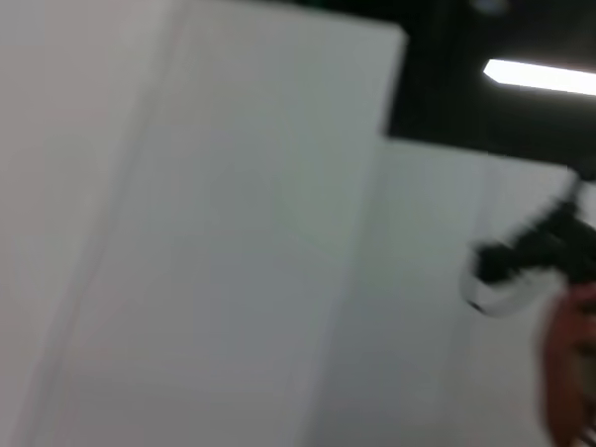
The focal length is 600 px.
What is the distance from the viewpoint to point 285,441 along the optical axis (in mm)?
870

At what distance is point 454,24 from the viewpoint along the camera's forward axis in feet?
8.035

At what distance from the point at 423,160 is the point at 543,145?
1374 mm

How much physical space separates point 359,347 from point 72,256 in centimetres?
80.3

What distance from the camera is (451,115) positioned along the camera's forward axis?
282.0 cm

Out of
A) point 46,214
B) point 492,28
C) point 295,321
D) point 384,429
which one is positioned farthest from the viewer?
point 492,28

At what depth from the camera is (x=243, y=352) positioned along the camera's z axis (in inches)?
35.29

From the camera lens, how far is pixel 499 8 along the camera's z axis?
91.44 inches

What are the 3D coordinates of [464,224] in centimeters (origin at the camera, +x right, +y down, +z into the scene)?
(43.6, 0.4, 158.7)

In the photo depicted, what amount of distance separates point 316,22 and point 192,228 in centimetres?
40.4

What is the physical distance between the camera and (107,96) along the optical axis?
0.820m

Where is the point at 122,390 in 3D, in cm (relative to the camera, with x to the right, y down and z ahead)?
(-25.5, 24.3, 88.0)

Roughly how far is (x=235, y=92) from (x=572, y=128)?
227.5 cm

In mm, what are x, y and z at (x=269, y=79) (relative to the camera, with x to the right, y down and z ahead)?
(-46, -236, 985)

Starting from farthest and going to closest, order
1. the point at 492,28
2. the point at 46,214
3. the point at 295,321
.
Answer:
the point at 492,28
the point at 295,321
the point at 46,214

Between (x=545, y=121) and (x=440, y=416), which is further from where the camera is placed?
(x=545, y=121)

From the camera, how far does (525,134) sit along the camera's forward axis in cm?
279.6

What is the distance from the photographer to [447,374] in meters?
1.419

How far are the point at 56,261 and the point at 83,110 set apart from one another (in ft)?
0.650

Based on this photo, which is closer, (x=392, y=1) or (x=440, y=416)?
(x=440, y=416)

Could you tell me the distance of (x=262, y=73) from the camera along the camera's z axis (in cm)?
98.6

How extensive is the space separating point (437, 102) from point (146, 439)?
231.8cm
